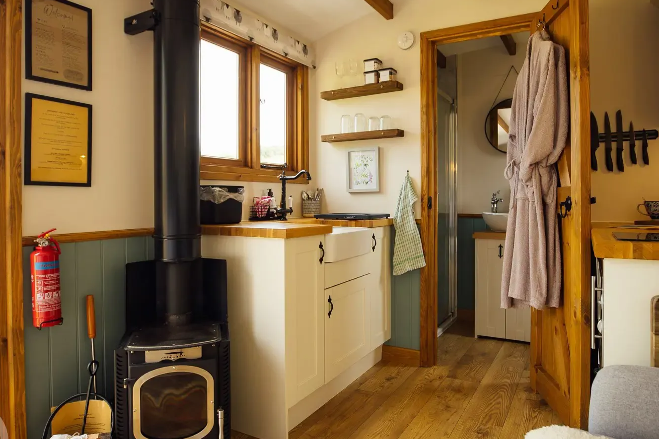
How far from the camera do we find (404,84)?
3028 millimetres

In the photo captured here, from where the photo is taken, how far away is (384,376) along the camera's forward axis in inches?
112

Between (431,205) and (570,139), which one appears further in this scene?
(431,205)

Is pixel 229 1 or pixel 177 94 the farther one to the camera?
pixel 229 1

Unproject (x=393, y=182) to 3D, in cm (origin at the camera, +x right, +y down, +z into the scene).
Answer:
(44, -26, 309)

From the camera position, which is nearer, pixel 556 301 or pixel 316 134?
pixel 556 301

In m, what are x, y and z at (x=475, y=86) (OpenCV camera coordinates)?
(1.34, -1.22, 4.08)

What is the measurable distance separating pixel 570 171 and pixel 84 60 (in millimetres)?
2164

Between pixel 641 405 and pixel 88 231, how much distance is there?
79.1 inches

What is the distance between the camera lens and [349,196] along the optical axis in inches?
128

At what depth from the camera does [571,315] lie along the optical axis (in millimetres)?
2026

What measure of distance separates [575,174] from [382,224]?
4.12 ft

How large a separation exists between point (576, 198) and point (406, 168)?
1267 mm

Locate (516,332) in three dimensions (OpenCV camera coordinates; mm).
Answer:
(1437, 861, 3471)

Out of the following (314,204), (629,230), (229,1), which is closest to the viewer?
(629,230)

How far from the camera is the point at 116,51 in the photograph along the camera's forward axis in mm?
2042

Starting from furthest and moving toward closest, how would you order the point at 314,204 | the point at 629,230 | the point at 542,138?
the point at 314,204 > the point at 542,138 > the point at 629,230

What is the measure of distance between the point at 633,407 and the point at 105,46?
2294 mm

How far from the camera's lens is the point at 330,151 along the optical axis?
3.31 m

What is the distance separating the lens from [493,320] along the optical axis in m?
3.55

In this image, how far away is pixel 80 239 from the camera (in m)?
1.90

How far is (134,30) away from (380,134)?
5.16ft

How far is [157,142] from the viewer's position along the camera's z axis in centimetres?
191
